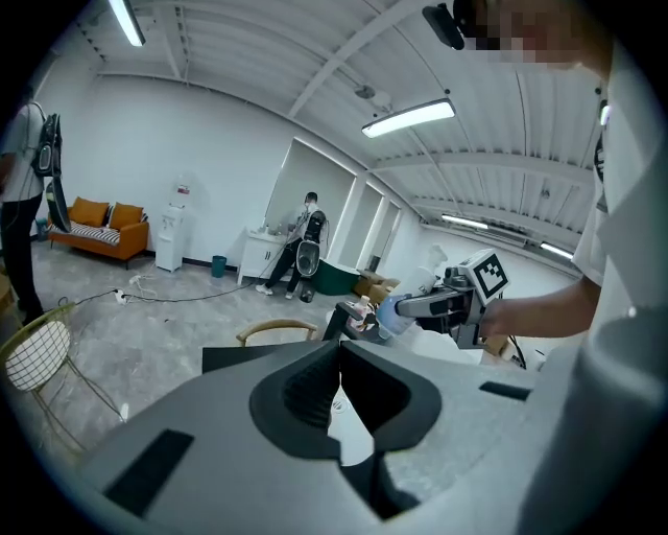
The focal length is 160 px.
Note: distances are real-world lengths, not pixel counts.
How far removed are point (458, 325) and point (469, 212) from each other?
3881 mm

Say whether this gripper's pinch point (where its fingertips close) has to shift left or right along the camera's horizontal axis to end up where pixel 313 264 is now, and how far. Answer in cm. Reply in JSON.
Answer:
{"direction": "left", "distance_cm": 29.6}

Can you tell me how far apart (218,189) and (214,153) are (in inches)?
21.79

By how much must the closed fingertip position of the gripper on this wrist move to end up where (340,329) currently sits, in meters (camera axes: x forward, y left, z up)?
(0.390, -0.008, -0.158)

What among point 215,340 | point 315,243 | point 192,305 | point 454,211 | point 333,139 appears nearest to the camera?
point 215,340

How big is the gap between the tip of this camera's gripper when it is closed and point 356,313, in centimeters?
38.6

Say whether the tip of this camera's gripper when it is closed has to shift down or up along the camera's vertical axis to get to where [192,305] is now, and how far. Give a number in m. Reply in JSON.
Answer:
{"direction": "down", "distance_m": 0.357}

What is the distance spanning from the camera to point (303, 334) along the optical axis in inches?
61.85

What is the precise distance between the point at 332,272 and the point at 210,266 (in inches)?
79.82

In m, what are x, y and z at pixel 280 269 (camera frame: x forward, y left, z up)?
(2.059, 0.752, -0.045)

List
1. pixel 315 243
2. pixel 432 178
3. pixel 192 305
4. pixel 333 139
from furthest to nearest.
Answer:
1. pixel 432 178
2. pixel 333 139
3. pixel 315 243
4. pixel 192 305

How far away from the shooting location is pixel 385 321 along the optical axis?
0.221 metres

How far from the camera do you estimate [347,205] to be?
3190mm

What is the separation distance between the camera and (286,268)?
208.7 cm

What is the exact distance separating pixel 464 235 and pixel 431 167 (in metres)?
2.540

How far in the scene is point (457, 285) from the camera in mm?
200

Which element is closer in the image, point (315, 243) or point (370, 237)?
point (315, 243)

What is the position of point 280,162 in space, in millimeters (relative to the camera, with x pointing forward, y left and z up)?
(2233, 910, 1689)

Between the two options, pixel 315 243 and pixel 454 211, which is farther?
pixel 454 211

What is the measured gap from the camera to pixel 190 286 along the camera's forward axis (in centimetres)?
150.3

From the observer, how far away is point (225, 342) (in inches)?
43.44

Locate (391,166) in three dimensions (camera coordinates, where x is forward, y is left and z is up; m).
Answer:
(2.484, -1.006, 1.786)

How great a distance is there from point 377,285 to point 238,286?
2.462m

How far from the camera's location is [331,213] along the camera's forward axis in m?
3.085

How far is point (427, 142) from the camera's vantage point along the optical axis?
5.578ft

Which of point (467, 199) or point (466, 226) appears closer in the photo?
point (467, 199)

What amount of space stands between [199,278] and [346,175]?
3.130m
